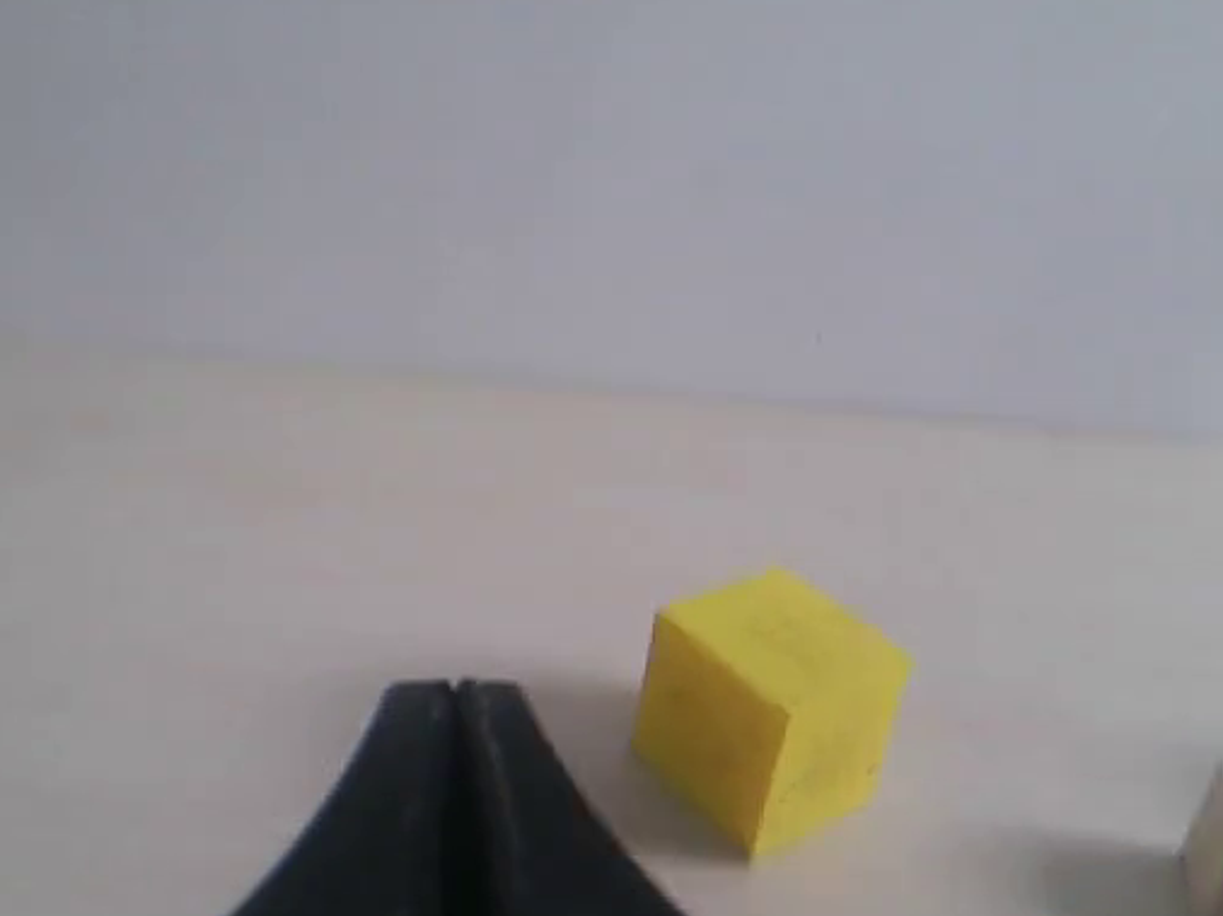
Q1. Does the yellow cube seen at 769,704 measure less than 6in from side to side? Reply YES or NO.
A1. YES

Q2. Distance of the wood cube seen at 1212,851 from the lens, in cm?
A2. around 37.9cm

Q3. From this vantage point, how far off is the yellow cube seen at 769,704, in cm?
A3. around 36.7cm

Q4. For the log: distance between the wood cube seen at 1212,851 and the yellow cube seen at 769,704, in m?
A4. around 0.150m

